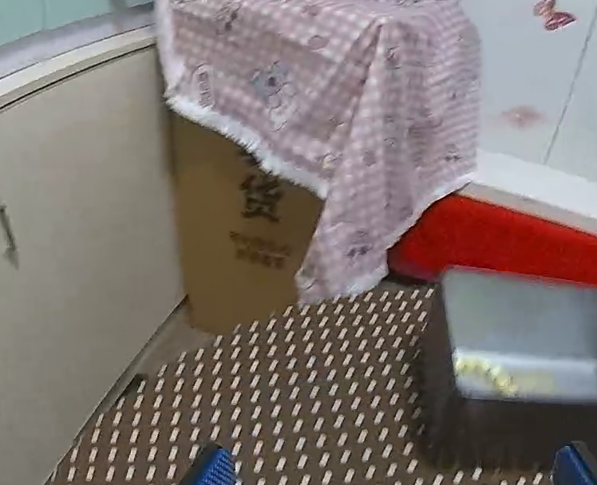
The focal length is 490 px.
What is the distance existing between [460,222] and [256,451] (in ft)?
3.762

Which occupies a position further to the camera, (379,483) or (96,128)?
(96,128)

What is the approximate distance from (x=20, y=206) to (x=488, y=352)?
722 mm

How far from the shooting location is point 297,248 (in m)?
1.066

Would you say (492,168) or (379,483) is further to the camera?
(492,168)

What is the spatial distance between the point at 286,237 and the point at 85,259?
0.425m

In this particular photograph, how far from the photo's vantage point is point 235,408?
0.278 metres

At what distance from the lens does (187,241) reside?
1.202m

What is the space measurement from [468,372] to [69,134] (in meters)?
0.753

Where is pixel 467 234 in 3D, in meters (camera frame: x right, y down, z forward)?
(0.460, -0.027, 1.304)

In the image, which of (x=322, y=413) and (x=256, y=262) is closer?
(x=322, y=413)

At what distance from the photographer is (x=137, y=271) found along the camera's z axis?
1.085 meters

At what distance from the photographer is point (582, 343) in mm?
296

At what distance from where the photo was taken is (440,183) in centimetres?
124.9

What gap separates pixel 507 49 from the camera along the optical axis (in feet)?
4.377

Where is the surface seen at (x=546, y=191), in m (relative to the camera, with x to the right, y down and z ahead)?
(0.698, -0.167, 1.287)

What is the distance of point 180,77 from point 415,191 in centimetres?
60.0

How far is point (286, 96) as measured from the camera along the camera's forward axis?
2.782 ft

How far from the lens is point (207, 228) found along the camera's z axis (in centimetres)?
115.0

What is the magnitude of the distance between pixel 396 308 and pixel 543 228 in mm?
1034

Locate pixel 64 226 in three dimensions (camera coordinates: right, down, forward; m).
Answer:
(-0.425, -0.042, 0.822)

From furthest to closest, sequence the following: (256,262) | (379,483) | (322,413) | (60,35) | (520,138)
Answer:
1. (520,138)
2. (256,262)
3. (60,35)
4. (322,413)
5. (379,483)

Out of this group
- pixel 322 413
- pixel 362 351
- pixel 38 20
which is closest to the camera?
pixel 322 413
